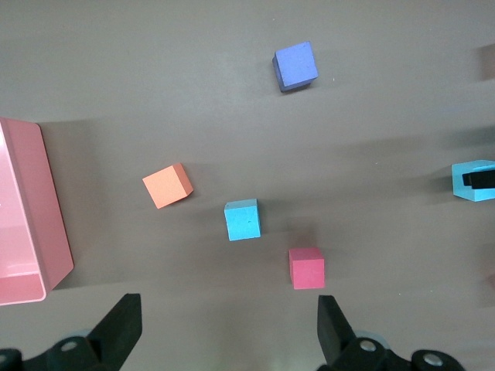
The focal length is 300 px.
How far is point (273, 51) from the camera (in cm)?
54.1
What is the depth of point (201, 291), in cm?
63.0
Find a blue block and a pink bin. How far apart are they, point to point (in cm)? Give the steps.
Blue block: pixel (241, 212), depth ≈ 52.8 cm
Pink bin: pixel (35, 251), depth ≈ 50.7 cm
Offset in the image plane ≈ 35.8 cm
Depth offset = 52.8 − 50.7 = 2.1 cm
Distance = √(offset in the image plane² + depth offset²) = √(35.8² + 2.1²) = 35.9 cm
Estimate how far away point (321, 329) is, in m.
0.143
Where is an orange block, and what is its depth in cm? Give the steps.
Pixel: (168, 185)
Edge pixels: (150, 194), (186, 177)
Apparent size = √((186 − 150)² + (194 − 177)²) = 40 px
Real size ≈ 7.2 cm
Distance from the camera = focal length × real size / apparent size = 300 × 7.2 / 40 = 54.0 cm
